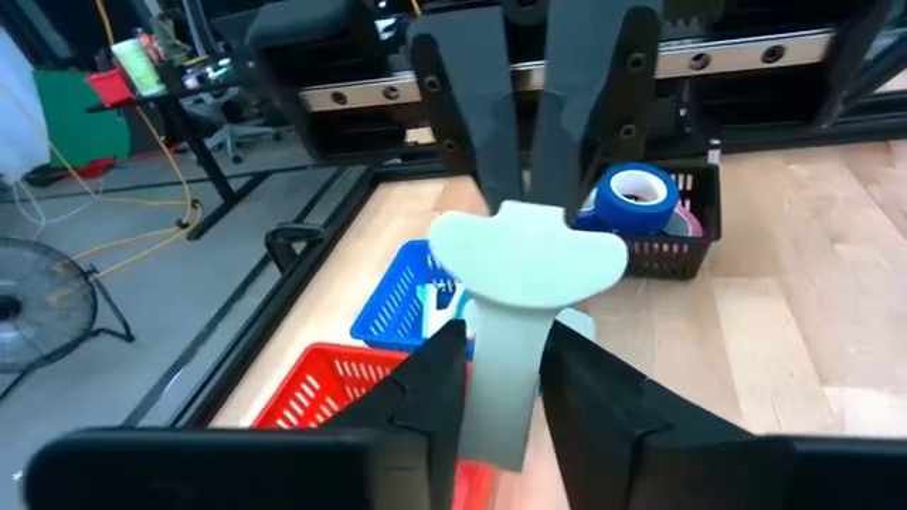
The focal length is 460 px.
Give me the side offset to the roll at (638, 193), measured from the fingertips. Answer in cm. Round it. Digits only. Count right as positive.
14
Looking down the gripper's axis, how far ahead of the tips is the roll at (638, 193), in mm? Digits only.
272
